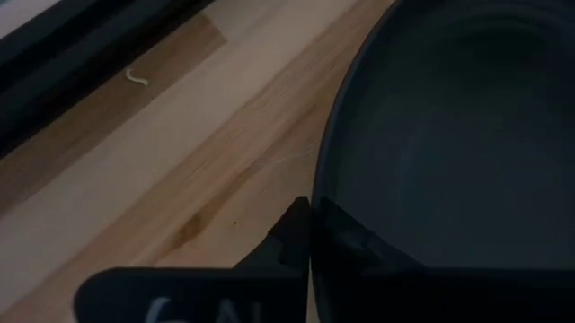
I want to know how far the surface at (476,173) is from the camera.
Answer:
Roughly 13.3 centimetres.
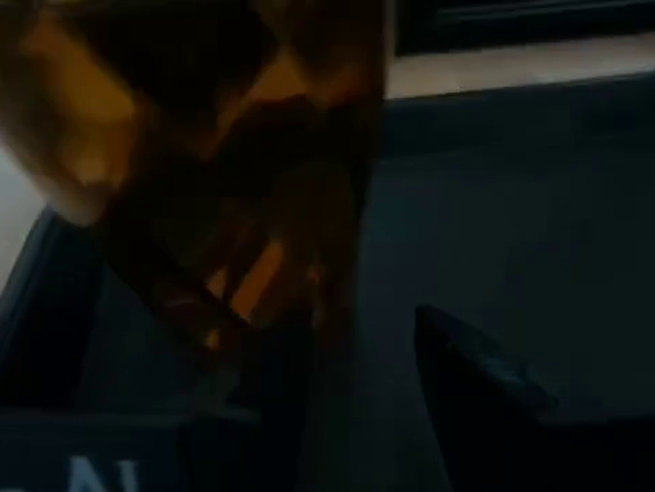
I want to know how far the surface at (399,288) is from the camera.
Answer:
Roughly 15.5 centimetres.
